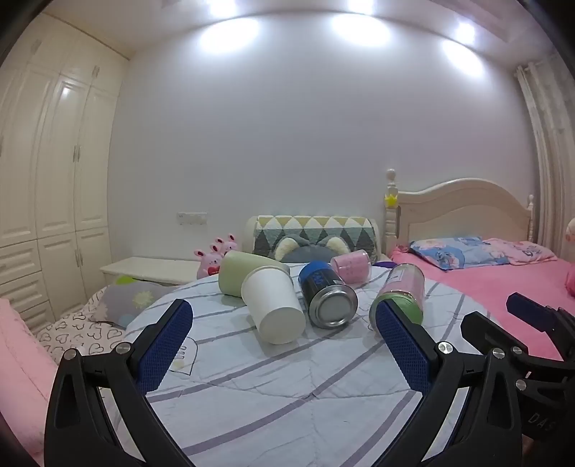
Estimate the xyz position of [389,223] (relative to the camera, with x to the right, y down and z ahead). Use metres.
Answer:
(0.653, -0.081, 1.255)

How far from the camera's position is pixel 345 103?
1201mm

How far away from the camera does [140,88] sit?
1.329 meters

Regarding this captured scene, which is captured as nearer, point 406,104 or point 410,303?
point 410,303

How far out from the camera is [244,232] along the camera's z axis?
1.245 metres

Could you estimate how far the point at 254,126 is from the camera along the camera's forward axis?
50.76 inches

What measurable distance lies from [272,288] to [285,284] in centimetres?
2.1

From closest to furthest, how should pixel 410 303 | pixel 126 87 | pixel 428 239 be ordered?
pixel 410 303 < pixel 428 239 < pixel 126 87

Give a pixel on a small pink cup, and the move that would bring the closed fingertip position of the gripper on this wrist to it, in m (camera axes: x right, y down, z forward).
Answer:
[350,266], offset (0.128, 0.022, 0.276)

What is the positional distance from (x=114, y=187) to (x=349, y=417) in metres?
2.117

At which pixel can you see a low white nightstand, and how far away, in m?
[151,269], 1.258 m

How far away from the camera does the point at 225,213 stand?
1.394 metres

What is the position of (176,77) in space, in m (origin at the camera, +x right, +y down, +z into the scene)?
(-0.855, -1.283, 1.287)

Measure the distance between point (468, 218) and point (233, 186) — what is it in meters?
1.667

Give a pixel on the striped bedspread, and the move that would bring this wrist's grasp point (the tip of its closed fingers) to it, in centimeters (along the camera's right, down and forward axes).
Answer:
(287, 387), offset (0.4, 9.6, 2.9)

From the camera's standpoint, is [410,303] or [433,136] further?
[433,136]

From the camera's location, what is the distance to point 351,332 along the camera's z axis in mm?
248

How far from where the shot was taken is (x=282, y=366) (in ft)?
0.619

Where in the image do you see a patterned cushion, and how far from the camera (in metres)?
[316,234], 1.162 metres

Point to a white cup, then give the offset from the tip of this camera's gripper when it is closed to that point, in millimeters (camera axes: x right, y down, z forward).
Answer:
(272, 308), offset (-10, 39, 88)

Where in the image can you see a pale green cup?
(238, 274)

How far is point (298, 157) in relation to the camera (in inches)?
50.78

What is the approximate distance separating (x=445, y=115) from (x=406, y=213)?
87.3 cm
